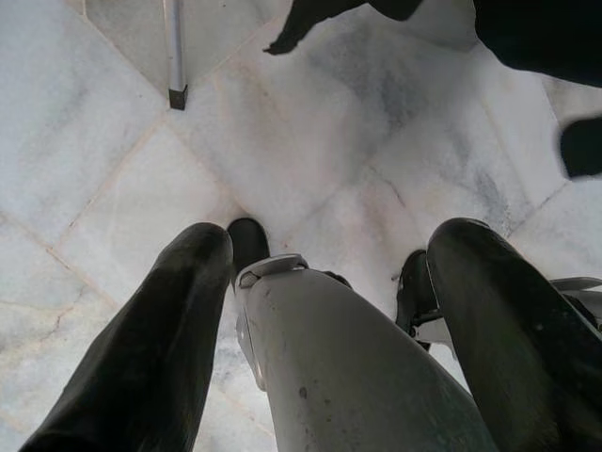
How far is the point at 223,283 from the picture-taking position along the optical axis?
0.310 feet

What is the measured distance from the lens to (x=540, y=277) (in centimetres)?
7.4

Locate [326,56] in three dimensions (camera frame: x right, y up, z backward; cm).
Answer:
(3.7, 27.3, -62.6)

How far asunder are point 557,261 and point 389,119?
0.429m

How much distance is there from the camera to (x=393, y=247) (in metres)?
0.670

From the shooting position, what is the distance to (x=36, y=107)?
56.4cm

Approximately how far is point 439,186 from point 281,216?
0.283 meters

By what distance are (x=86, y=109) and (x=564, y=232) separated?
0.860 m

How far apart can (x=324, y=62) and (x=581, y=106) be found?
493mm

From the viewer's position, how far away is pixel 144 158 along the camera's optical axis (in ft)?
1.943

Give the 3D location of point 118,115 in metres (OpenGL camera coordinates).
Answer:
(-0.282, 0.166, -0.581)

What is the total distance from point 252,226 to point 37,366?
1.324 feet

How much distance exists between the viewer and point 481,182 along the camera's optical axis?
2.255 ft

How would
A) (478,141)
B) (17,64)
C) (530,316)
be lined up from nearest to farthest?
(530,316)
(17,64)
(478,141)

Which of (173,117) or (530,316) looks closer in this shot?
(530,316)

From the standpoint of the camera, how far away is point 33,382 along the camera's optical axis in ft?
1.972

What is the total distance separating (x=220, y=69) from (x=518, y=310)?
2.018 feet

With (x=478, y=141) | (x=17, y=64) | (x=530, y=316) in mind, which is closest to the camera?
(x=530, y=316)

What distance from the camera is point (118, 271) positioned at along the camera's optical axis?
0.604 meters

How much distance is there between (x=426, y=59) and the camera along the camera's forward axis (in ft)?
2.142

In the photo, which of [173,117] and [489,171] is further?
[489,171]

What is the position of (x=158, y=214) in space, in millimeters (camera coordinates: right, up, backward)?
(-230, 16, -604)

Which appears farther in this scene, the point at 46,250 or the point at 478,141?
the point at 478,141
